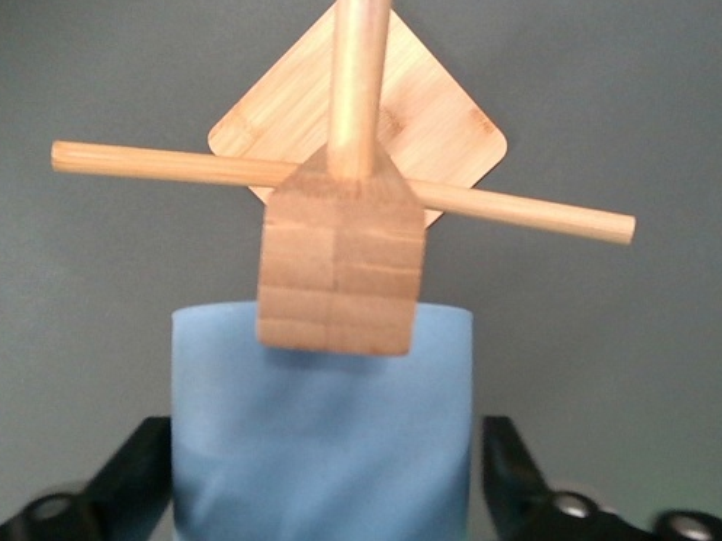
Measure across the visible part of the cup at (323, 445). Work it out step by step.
Real size ≈ 7.0 cm
Edge pixels: (172, 445), (472, 445)
Apparent size = 472 − 172 = 300 px
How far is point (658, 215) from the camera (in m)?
0.42
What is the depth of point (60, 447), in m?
0.47
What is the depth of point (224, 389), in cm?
11.9
